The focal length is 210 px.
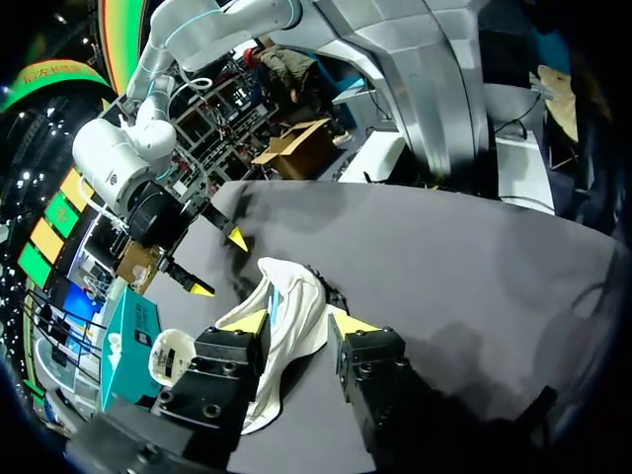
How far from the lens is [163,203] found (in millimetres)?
205

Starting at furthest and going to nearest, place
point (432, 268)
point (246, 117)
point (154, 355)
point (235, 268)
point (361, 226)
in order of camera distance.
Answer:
1. point (246, 117)
2. point (235, 268)
3. point (361, 226)
4. point (432, 268)
5. point (154, 355)

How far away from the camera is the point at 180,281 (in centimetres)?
27.0

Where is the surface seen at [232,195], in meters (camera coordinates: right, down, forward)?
(-0.303, -0.163, 0.781)

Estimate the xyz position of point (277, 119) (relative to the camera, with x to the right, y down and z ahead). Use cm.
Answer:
(-40.7, -152.9, 243.3)

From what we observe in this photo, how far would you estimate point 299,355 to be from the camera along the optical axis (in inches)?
9.25

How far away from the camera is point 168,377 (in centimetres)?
13.7

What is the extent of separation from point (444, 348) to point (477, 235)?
152 millimetres

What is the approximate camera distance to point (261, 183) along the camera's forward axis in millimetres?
678

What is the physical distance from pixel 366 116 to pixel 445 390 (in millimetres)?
1164

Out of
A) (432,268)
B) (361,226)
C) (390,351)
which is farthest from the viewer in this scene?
(361,226)

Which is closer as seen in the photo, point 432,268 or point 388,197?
point 432,268

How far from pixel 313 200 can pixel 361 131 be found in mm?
863

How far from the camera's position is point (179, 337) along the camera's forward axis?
0.591 feet

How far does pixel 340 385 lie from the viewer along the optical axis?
0.201 meters

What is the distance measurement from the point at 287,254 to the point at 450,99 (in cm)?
55.2

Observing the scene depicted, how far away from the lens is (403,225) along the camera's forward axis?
29.2cm

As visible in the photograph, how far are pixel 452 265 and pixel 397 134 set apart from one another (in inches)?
32.41

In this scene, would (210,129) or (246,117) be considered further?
(246,117)

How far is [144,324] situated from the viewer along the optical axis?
1.438 ft

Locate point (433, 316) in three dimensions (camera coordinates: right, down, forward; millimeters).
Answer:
(141, 91, 195)

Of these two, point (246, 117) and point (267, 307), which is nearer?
point (267, 307)

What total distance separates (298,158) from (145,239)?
5.871ft
